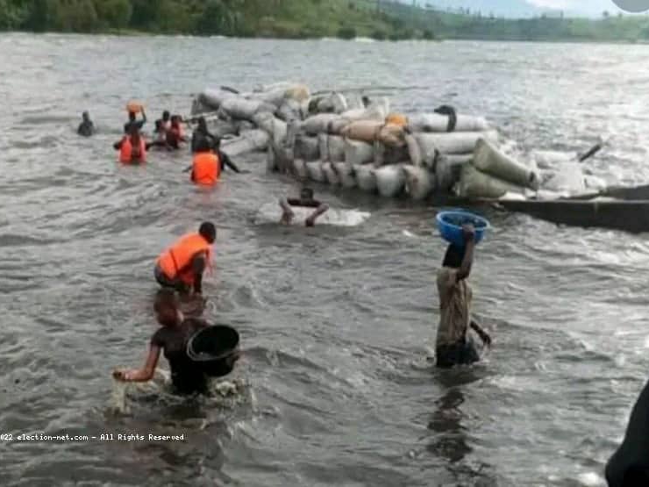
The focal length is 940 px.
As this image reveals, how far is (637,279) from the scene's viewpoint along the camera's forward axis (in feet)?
47.0

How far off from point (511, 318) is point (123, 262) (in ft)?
20.2

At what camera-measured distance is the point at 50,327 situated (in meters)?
11.5

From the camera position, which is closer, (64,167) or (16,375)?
(16,375)

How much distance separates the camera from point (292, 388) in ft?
32.4

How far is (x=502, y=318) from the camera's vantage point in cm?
1215

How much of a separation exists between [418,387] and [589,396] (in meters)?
1.75

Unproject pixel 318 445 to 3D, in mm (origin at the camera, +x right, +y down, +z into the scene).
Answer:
(-51, 1824, 8516)

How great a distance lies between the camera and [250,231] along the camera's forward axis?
1707 centimetres

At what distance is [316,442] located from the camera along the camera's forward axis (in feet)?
28.1

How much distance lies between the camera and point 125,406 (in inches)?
351

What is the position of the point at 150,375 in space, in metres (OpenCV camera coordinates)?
(-1.57, 1.19, 8.52)

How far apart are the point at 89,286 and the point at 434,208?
26.1ft

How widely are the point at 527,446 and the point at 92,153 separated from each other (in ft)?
67.1

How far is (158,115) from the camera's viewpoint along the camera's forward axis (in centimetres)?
3719

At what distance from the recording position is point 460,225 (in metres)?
9.47

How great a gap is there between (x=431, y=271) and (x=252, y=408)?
5995 millimetres

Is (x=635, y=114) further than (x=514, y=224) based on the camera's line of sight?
Yes

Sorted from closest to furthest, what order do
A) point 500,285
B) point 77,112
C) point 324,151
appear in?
point 500,285
point 324,151
point 77,112

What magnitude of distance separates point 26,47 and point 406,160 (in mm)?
56950

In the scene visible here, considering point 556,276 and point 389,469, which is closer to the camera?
point 389,469

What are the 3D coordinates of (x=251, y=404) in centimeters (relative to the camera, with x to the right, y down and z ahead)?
(-72, 158, 927)

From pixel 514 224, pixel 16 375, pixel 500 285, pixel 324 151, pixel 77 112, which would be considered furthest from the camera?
pixel 77 112
